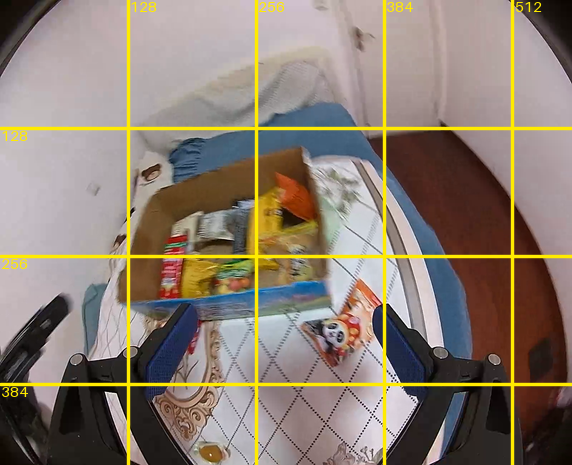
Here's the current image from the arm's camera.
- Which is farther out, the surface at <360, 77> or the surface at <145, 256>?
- The surface at <360, 77>.
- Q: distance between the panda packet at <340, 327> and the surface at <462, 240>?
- 50.8 in.
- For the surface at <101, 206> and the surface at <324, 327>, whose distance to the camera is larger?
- The surface at <101, 206>.
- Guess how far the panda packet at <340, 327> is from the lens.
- 11.1 in.
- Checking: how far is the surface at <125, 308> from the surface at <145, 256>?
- 7.3 in.
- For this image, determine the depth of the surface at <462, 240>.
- 41.0 in.
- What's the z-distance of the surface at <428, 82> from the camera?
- 47.6 in.
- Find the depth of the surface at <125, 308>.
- 16.6 in.
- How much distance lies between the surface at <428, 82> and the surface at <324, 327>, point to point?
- 84.3 in.
